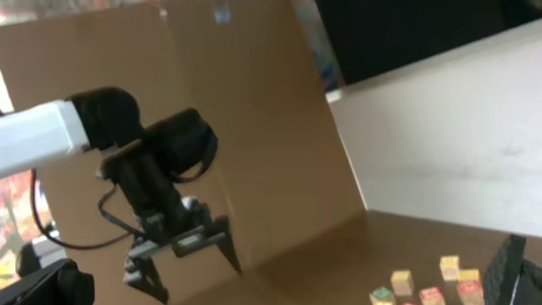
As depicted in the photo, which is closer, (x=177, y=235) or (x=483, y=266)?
(x=177, y=235)

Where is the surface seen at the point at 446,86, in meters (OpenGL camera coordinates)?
(0.362, 0.138, -0.783)

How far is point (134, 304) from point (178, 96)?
21.16 inches

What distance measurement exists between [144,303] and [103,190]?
0.293 meters

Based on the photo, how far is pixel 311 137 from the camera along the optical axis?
1.190m

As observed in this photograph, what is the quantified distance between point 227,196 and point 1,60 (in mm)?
636

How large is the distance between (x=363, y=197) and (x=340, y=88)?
0.365 metres

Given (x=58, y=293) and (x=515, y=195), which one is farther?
(x=515, y=195)

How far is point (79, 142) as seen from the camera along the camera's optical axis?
383 mm

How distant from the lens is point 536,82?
2.045 feet

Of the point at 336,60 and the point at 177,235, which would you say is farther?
the point at 336,60

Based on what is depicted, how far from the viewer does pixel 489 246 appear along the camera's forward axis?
74.4 centimetres

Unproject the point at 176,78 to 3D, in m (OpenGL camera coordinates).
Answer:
(-0.258, 0.205, -1.036)

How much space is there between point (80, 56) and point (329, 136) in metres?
0.743

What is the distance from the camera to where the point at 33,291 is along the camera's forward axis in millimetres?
71

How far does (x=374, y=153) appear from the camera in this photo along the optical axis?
107.5cm

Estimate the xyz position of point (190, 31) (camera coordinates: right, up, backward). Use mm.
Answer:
(-227, 344, -1066)

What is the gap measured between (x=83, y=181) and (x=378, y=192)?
2.607 feet

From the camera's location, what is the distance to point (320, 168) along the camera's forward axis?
3.911 ft

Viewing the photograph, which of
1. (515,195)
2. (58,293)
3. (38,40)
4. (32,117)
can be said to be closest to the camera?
(58,293)

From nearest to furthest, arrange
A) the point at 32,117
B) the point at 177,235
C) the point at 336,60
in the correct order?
1. the point at 32,117
2. the point at 177,235
3. the point at 336,60

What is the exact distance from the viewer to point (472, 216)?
0.841 m

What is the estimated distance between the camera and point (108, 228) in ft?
3.021
